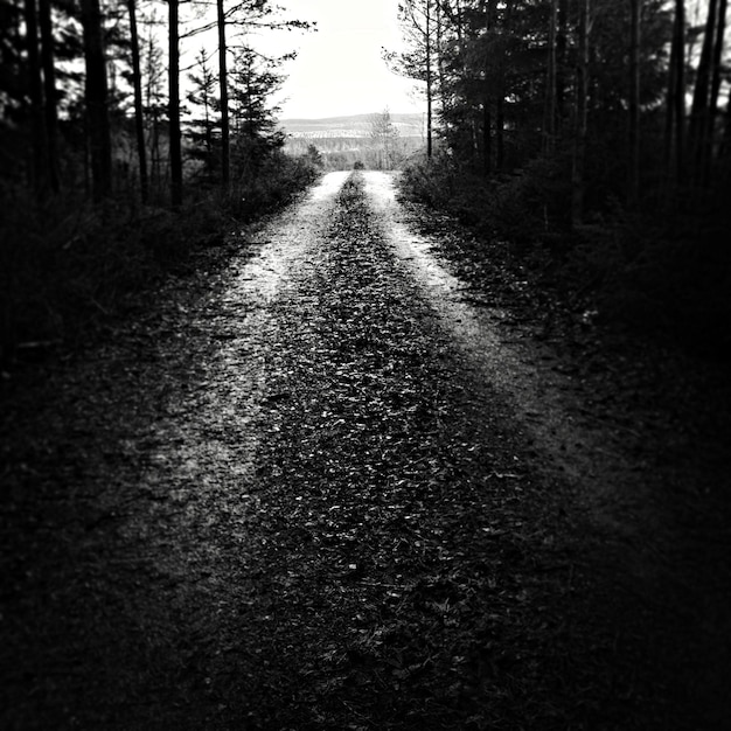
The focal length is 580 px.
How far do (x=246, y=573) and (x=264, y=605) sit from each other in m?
0.31

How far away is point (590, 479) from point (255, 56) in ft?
71.2

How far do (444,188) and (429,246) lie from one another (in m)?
8.07

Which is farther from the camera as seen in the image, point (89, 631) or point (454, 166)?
point (454, 166)

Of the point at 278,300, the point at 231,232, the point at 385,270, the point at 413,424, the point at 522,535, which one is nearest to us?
the point at 522,535

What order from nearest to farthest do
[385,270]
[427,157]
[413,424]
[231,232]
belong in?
[413,424] < [385,270] < [231,232] < [427,157]

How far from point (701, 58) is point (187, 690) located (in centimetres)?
899

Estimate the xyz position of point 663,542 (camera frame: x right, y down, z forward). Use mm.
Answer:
(2374, 1408, 4629)

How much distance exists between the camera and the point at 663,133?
855 centimetres

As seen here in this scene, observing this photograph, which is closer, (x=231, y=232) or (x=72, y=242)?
(x=72, y=242)

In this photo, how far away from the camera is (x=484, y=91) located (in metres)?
16.4

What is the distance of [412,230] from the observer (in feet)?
53.3

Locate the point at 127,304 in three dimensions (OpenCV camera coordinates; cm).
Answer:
(-346, -89, 847)

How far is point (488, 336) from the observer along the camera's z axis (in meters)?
8.50

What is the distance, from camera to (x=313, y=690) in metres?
4.34

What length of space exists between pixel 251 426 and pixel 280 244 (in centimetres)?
859

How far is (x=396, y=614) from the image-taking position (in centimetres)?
477

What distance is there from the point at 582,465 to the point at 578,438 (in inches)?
17.3

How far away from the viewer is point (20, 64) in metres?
8.23

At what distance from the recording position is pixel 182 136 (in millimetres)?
20766

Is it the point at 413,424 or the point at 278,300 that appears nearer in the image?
the point at 413,424

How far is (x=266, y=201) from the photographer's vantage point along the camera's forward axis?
66.9 feet

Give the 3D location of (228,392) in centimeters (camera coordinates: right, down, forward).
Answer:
(-168, 34, 713)
